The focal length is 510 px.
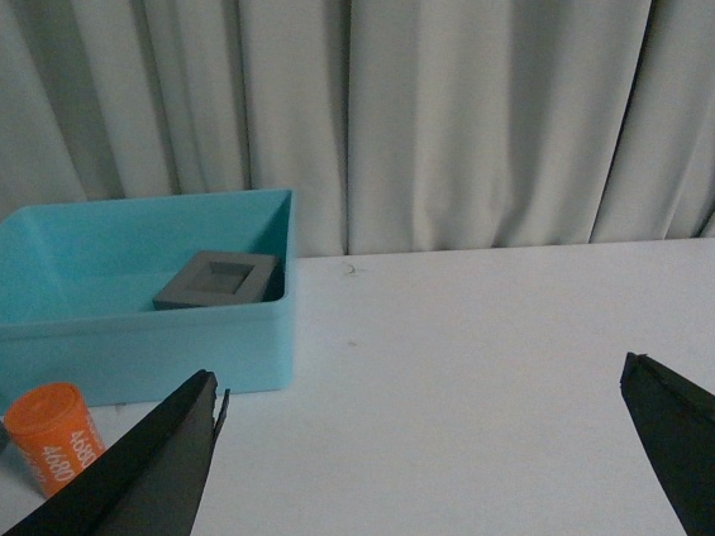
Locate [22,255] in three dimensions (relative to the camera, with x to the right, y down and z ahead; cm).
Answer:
(-37.4, -1.3, 55.9)

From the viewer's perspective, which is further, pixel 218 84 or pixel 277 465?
pixel 218 84

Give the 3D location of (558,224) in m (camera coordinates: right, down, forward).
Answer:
(0.262, -0.057, 0.654)

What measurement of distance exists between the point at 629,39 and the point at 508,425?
0.406m

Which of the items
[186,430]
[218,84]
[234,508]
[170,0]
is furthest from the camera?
[218,84]

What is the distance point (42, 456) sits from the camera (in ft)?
1.089

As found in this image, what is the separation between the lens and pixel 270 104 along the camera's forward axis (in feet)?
1.743

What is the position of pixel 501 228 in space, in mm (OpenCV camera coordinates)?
(192, -53, 669)

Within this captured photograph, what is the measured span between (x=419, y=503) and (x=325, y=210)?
365 millimetres

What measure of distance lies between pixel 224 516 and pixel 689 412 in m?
0.348

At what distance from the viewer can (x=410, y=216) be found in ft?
2.052

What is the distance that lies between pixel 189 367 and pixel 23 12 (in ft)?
1.289

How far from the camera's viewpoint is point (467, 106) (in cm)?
56.2

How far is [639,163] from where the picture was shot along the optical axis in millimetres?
597

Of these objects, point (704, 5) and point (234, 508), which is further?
point (704, 5)

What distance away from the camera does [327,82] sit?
1.757 ft

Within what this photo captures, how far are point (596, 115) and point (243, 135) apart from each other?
0.397 m

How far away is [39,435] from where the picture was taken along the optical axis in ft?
1.059

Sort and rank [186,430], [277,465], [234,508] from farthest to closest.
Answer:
[277,465] > [234,508] > [186,430]

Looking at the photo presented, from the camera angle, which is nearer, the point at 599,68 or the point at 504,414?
the point at 504,414

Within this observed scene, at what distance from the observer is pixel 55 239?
1.954 ft

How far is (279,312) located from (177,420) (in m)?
0.322

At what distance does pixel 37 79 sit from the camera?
20.51 inches
